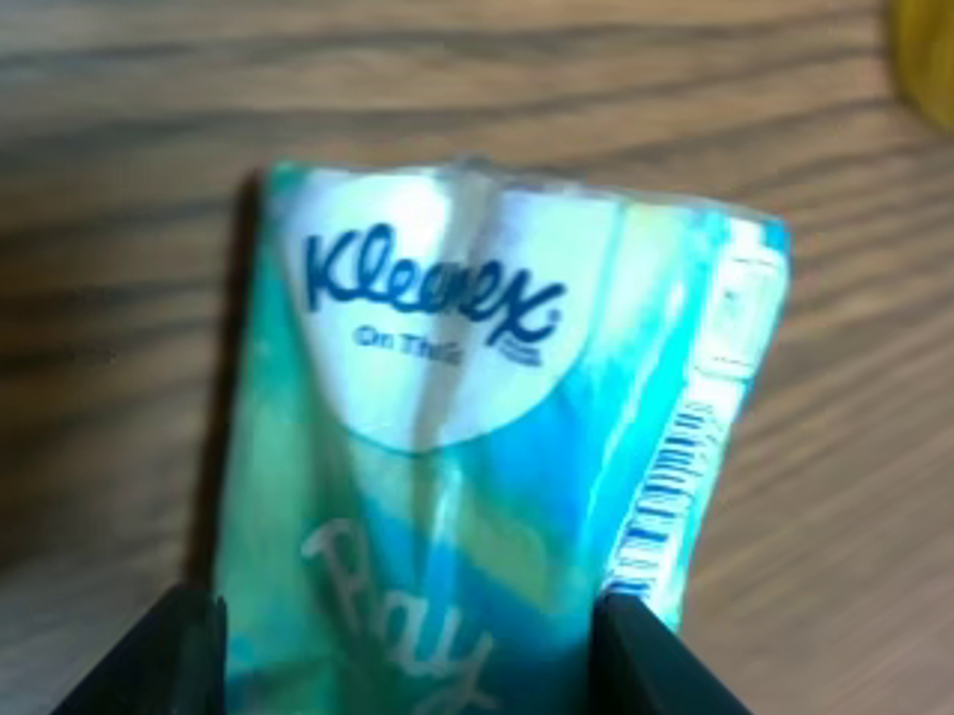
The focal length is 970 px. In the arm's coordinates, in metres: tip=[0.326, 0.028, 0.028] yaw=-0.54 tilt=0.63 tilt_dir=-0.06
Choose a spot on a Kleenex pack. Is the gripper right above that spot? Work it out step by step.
Kleenex pack: at (514, 323)
Where the gripper would land: (433, 642)
Gap right in the image ≈ 0.002 m
Gap up in the image ≈ 0.033 m
Image right, in the arm's axes = (cos(yaw), sin(yaw)) = (cos(-0.54), sin(-0.54)) = (0.858, -0.514)
Image up, in the arm's axes = (-sin(yaw), cos(yaw)) = (0.514, 0.858)
Move = gap right × image right + gap up × image up = 0.002 × (0.858, -0.514) + 0.033 × (0.514, 0.858) = (0.019, 0.027) m
Target = tip + move = (0.326, 0.028) + (0.019, 0.027) = (0.345, 0.055) m
Distance to move = √(0.019² + 0.027²) = 0.033 m
Lined up (within 0.02 m)? 0.033 ≥ 0.02, so no
